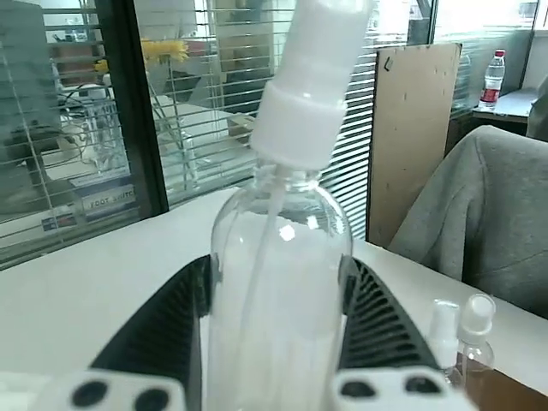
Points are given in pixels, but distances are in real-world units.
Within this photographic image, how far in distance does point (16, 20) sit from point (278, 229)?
2.089 ft

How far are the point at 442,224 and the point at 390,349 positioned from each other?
1.616 feet

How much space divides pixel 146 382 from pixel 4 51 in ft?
2.138

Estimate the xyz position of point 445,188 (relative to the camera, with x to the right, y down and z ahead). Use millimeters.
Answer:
(219, -23, 517)

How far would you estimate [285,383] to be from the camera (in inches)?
4.98

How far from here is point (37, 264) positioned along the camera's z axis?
0.580 metres

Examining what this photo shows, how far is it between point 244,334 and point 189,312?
0.090 feet

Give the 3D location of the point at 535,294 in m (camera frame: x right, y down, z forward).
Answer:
(0.306, 0.106, 0.466)

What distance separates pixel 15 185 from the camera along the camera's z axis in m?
0.618

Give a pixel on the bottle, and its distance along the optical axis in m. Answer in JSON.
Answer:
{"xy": [278, 292], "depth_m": 0.112}

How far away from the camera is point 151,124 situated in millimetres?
712

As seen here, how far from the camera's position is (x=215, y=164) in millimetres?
862

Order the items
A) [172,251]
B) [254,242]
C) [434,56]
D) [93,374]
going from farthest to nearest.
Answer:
[434,56] → [172,251] → [254,242] → [93,374]

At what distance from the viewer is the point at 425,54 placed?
40.37 inches

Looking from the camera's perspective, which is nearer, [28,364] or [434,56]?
[28,364]

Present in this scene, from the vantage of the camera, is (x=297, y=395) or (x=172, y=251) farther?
(x=172, y=251)

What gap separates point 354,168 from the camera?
1.173m

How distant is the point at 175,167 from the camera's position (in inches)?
31.49
